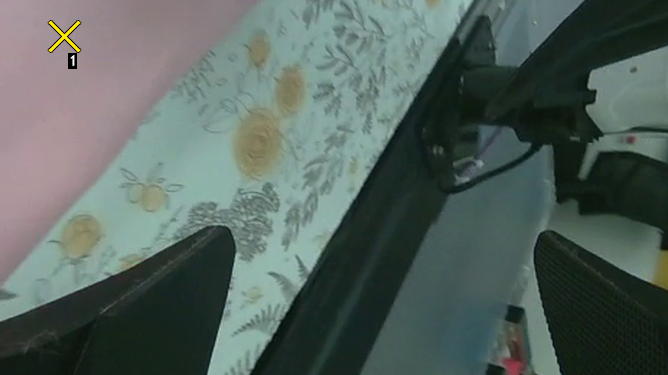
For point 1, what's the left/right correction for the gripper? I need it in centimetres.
left: 12.5
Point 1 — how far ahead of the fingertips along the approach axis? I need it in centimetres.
9.9
